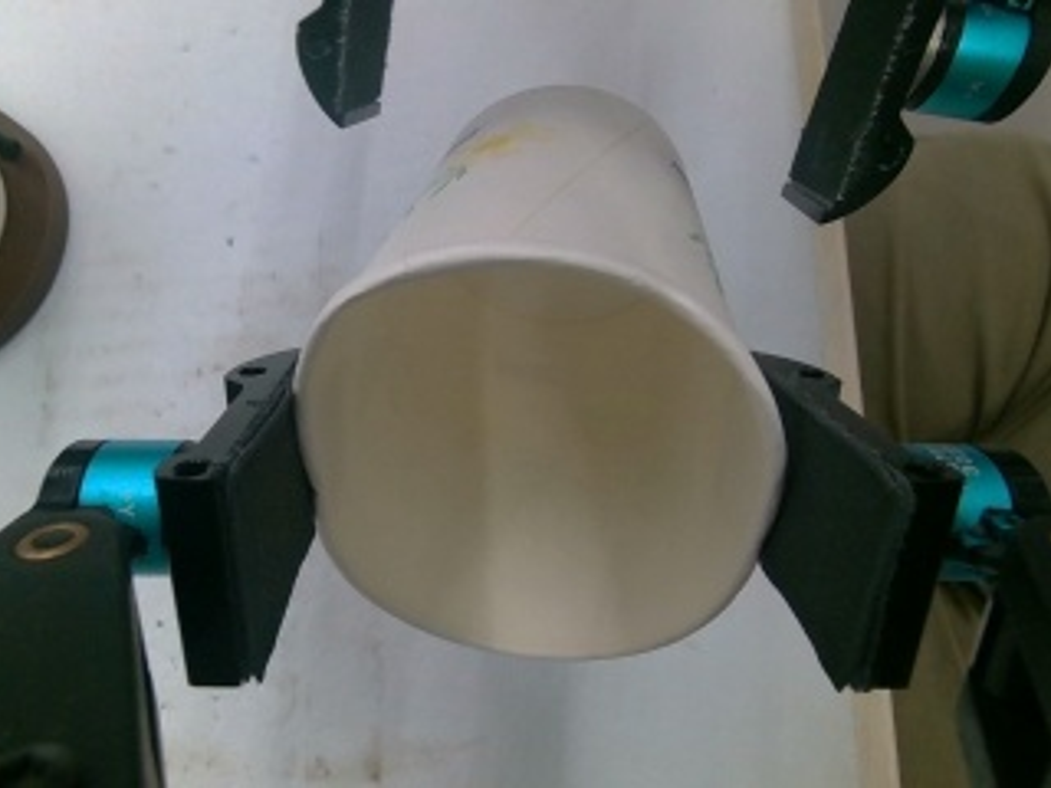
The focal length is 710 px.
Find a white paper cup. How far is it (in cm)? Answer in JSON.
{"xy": [477, 533], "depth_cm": 10.3}
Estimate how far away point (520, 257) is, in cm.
7.0
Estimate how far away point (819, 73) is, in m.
0.243
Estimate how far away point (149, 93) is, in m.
0.267
